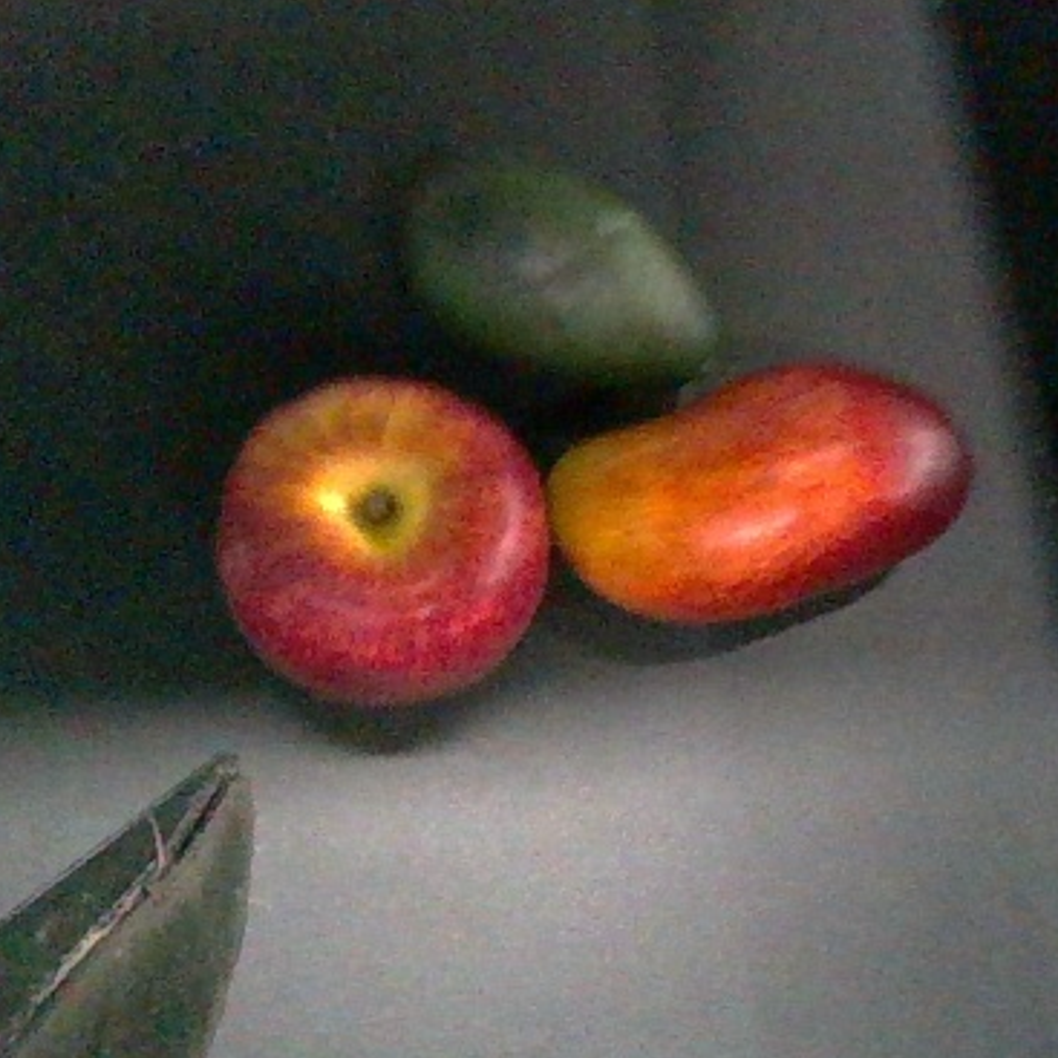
I'm curious, is the red apple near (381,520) narrower than 10 cm?
a: No b: Yes
=> b
Horizontally in the image, is the red apple on the left or the right of the red-orange oval fruit near (805,477)?
a: left b: right
=> a
Seen in the photo, is the green fruit near (534,260) positioned left or right of the red-orange oval fruit near (805,477)?
a: left b: right
=> a
